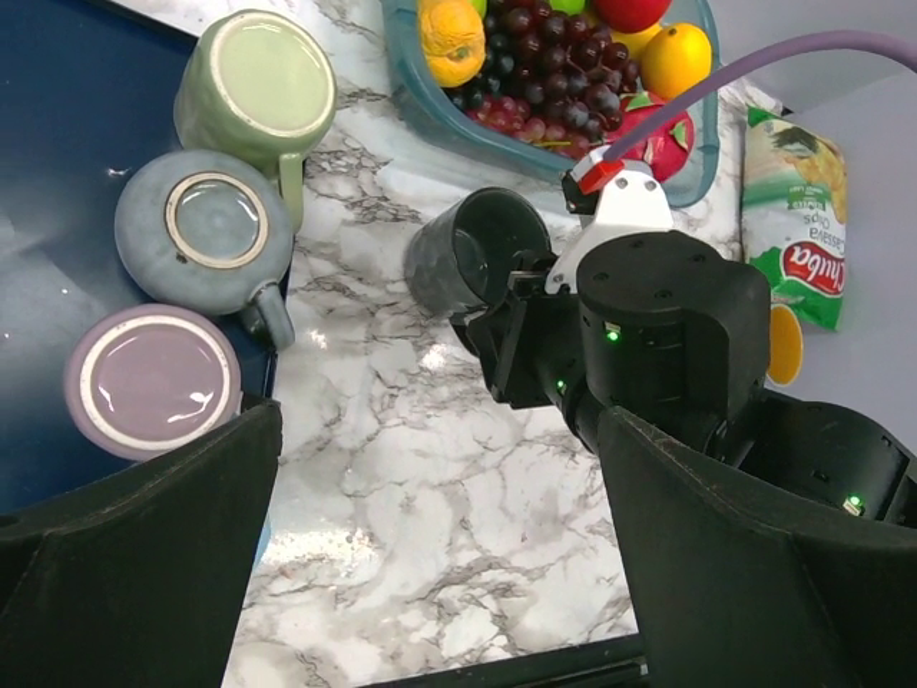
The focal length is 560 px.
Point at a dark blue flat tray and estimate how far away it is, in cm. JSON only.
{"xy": [58, 144], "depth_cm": 34.0}
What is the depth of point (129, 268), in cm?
30.6
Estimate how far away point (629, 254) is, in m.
0.23
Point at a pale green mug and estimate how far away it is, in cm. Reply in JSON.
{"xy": [258, 86], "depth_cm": 32.0}
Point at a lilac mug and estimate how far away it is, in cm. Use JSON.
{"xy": [151, 380], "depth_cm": 29.1}
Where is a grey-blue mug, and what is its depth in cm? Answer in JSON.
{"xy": [208, 230], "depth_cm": 30.6}
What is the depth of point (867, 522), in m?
0.08
